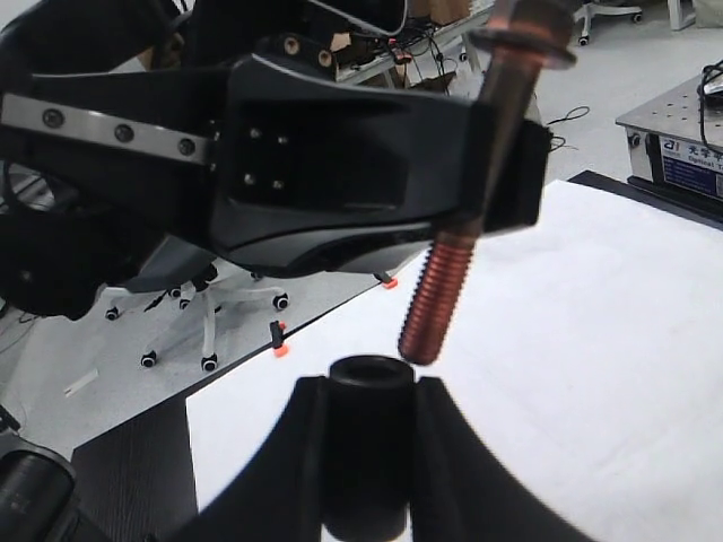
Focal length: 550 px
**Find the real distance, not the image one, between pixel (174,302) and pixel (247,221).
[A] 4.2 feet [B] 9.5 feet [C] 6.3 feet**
B

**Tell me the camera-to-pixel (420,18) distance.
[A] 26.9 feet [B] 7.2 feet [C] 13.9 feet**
B

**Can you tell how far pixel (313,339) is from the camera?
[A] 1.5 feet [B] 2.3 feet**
B

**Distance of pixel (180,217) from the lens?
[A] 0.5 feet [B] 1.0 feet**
A

